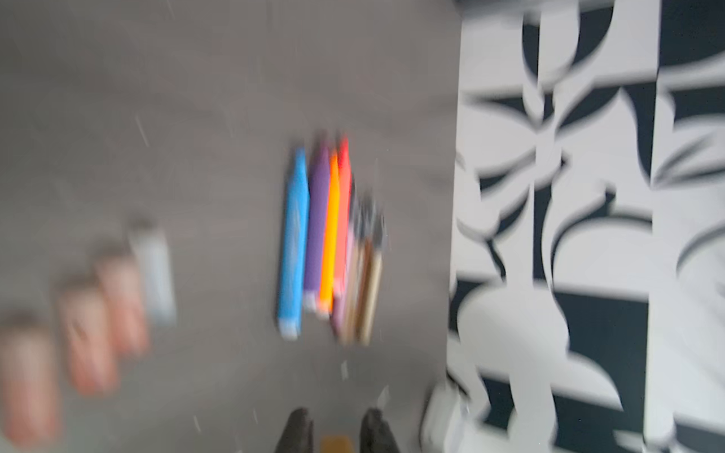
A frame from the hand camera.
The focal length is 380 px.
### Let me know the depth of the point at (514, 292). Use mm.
I'd estimate 710 mm.

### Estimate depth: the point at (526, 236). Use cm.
It's 70.3 cm away.

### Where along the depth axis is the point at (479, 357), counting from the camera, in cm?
Approximately 73.7 cm.

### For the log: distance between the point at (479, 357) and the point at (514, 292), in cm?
About 13.4 cm.

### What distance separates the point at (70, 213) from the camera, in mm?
The camera is 145 mm from the point at (70, 213).

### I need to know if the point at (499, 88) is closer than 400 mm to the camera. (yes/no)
No

